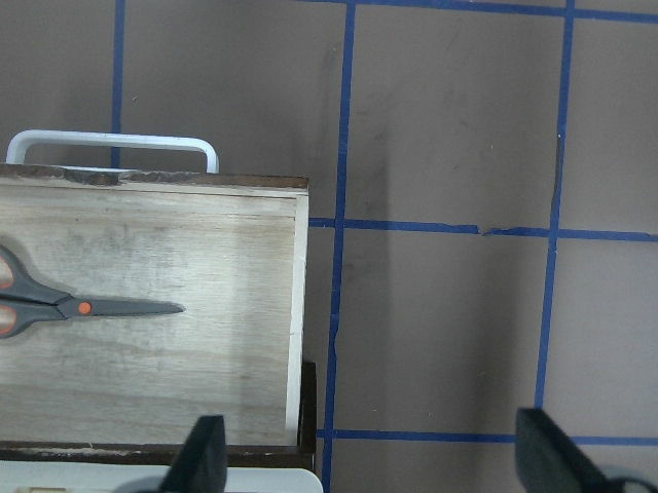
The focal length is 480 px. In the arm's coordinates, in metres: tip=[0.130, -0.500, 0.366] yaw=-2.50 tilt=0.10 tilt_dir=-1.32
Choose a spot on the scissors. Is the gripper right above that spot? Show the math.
Scissors: at (28, 302)
Where the gripper would land: (333, 296)
Gap right in the image ≈ -0.259 m
Gap up in the image ≈ 0.016 m
Image right, in the arm's axes = (cos(yaw), sin(yaw)) = (cos(-2.50), sin(-2.50)) = (-0.801, -0.598)
Image up, in the arm's axes = (-sin(yaw), cos(yaw)) = (0.598, -0.801)
Move = gap right × image right + gap up × image up = -0.259 × (-0.801, -0.598) + 0.016 × (0.598, -0.801) = (0.217, 0.142) m
Goal = tip + move = (0.130, -0.500) + (0.217, 0.142) = (0.347, -0.358) m
Length of the move = √(0.217² + 0.142²) = 0.259 m
Lined up (within 0.02 m)? 0.259 ≥ 0.02, so no
